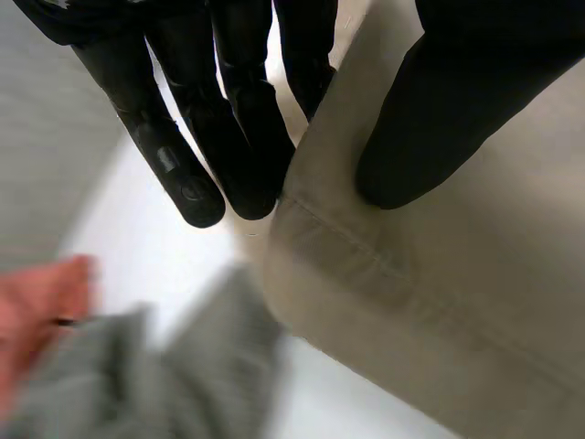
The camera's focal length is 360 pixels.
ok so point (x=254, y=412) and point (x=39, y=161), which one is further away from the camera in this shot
point (x=39, y=161)
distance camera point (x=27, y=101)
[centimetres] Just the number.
57.5
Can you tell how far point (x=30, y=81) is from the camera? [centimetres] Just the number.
57.2
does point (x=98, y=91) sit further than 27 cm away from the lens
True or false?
True.
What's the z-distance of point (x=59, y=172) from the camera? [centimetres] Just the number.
62.1
